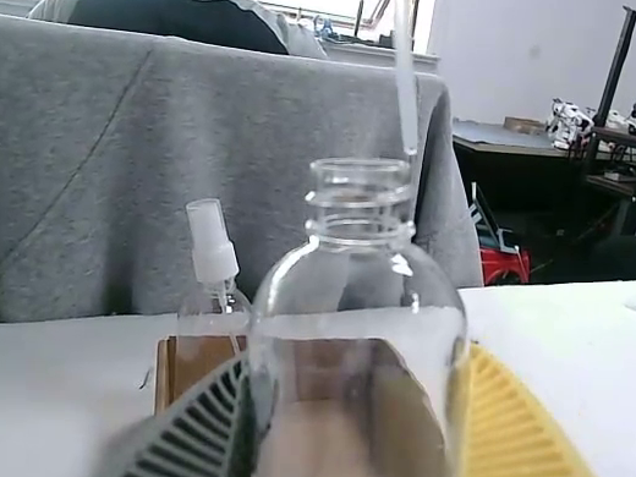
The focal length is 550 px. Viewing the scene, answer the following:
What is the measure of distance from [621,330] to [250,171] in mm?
382

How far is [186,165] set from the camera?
44.4cm

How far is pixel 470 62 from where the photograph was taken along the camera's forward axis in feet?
7.010

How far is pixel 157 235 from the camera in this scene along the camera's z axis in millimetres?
438

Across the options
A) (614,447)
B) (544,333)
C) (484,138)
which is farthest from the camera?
(484,138)

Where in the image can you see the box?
(186, 367)

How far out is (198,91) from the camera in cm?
43.8

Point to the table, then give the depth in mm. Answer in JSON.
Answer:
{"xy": [33, 378], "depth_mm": 372}

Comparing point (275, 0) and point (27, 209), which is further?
point (275, 0)

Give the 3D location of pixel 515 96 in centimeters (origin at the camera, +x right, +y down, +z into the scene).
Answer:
(80.4, -57.9, 222.9)

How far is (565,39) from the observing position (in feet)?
7.205

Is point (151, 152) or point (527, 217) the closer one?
point (151, 152)

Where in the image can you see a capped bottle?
(213, 299)

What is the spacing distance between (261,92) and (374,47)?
5.481 ft

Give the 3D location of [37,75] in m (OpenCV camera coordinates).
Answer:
(-0.197, -0.114, 0.398)

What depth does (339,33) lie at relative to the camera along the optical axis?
6.716ft

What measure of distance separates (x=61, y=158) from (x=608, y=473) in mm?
427

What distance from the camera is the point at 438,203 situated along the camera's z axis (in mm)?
541

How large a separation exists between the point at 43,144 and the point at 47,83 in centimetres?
4.3

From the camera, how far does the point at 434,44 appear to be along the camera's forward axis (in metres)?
2.078
